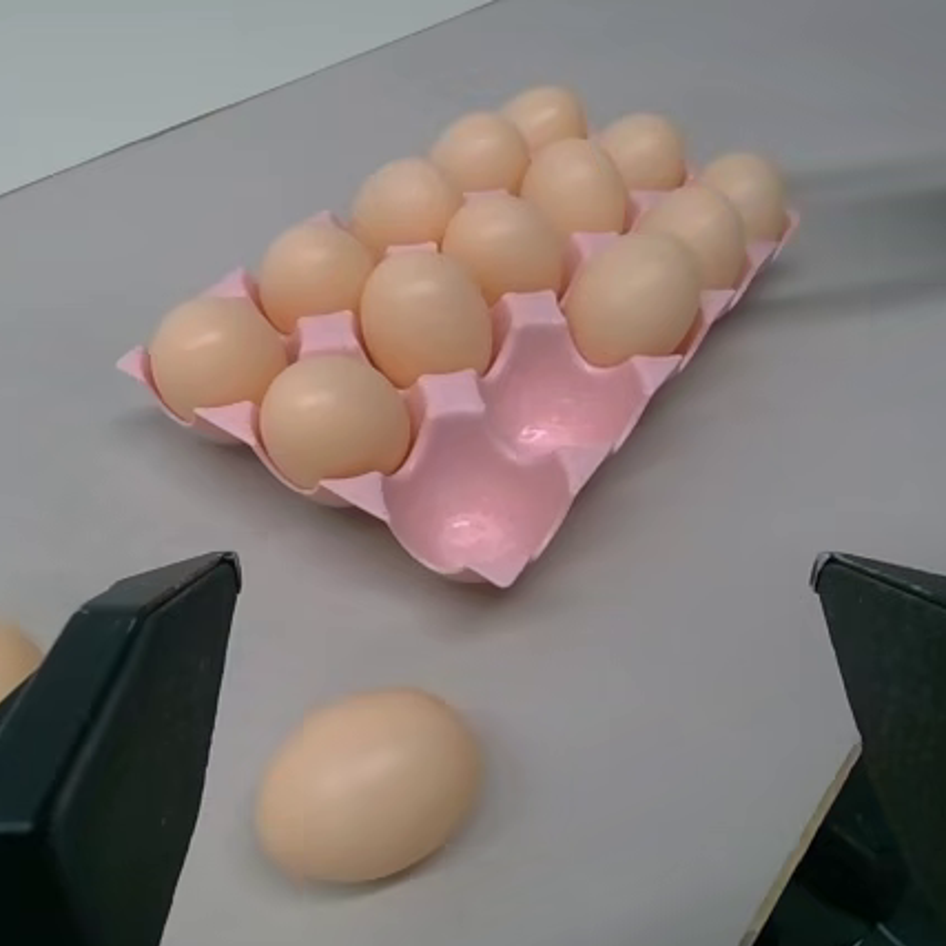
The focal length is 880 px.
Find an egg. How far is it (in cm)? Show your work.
Position in the image: (373, 785)
Endpoints: (256, 824), (479, 750)
Apparent span = sqrt((479 - 256)**2 + (824 - 750)**2) = 235 px
Physical span ~ 4.8 cm
Depth = focal length * physical span / apparent span = 880 * 4.8 / 235 = 18.0 cm
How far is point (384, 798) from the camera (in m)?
0.172
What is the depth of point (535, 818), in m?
0.197
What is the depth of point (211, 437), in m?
0.248
